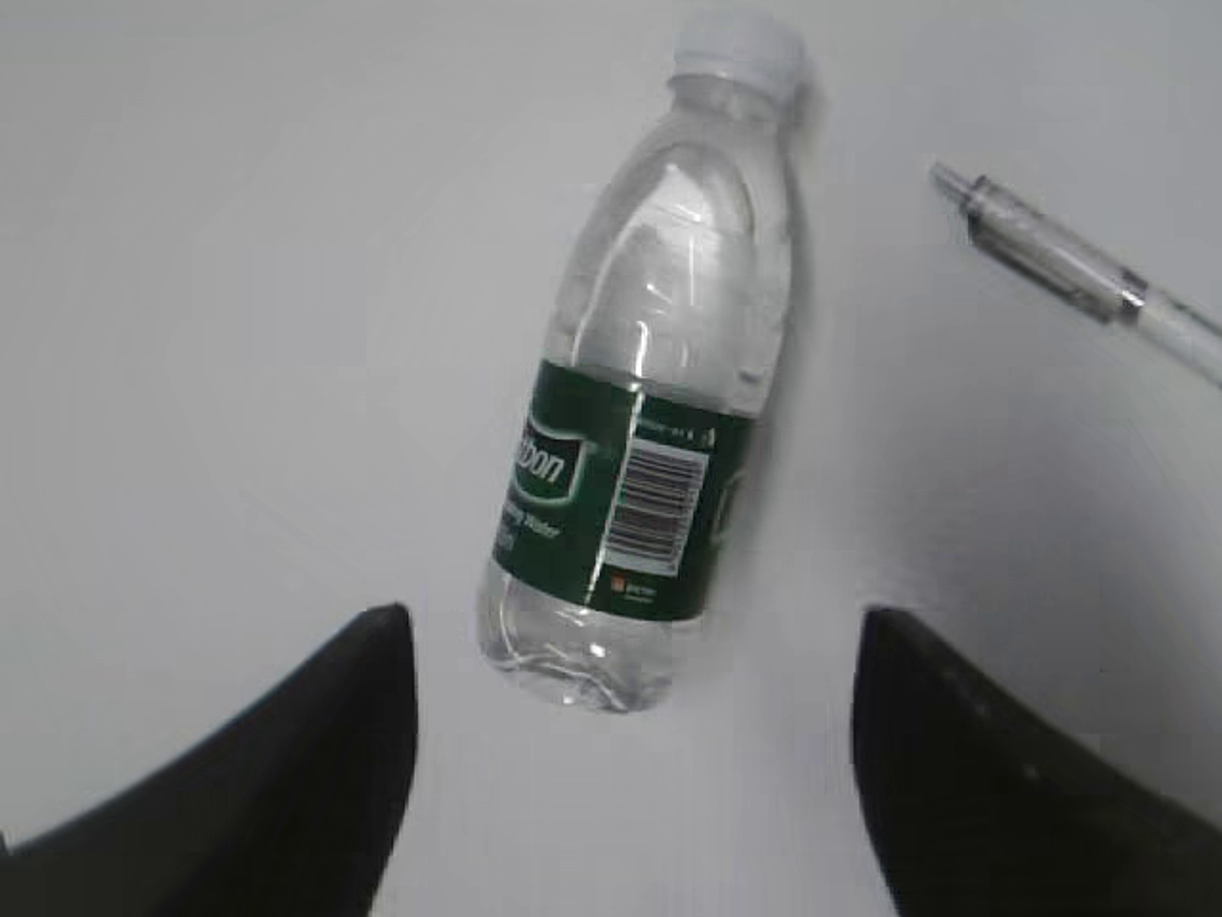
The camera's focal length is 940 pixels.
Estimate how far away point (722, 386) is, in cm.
23.8
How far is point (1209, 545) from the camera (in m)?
0.251
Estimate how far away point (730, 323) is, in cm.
24.1
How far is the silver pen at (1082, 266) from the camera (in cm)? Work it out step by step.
Real size ≈ 1.6 cm
Opposite edges: (1062, 299), (1095, 247)
Size in pixels = √((1095 - 1062)² + (299 - 247)²) = 62 px
Depth = focal length × real size / size in pixels = 940 × 1.6 / 62 = 24.3 cm
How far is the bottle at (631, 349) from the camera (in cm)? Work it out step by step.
Real size ≈ 5.9 cm
Opposite edges: (551, 326), (767, 390)
Size in pixels = √((767 - 551)² + (390 - 326)²) = 225 px
Depth = focal length × real size / size in pixels = 940 × 5.9 / 225 = 24.6 cm
